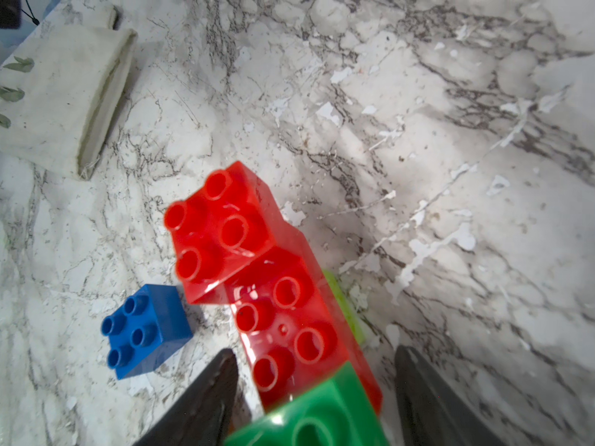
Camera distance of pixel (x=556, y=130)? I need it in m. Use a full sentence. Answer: Measured from the camera, pixel (x=556, y=130) is 0.098 metres away.
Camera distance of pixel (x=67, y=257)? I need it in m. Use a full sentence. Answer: Measured from the camera, pixel (x=67, y=257) is 0.198 metres away.
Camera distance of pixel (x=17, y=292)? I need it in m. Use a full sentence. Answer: Measured from the camera, pixel (x=17, y=292) is 0.211 metres away.
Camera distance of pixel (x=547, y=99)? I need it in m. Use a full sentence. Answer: Measured from the camera, pixel (x=547, y=99) is 0.102 metres away.
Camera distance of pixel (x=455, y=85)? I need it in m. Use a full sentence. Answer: Measured from the camera, pixel (x=455, y=85) is 0.118 metres away.
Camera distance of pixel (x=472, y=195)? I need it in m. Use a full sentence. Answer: Measured from the camera, pixel (x=472, y=195) is 0.103 metres away.
